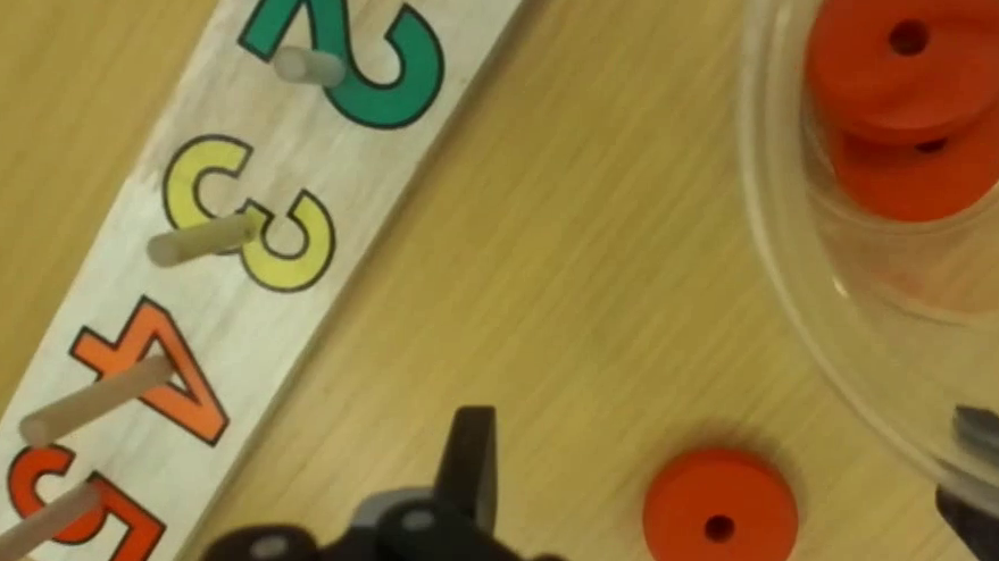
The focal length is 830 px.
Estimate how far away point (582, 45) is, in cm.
18.3
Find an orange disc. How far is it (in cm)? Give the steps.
Location: (721, 515)
Edges: (643, 521), (798, 521)
Apparent size = 798 - 643 = 155 px
Real size: about 3.7 cm
Depth = focal length * real size / apparent size = 830 * 3.7 / 155 = 19.8 cm
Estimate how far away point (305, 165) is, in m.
0.18
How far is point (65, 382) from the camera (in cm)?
20.2
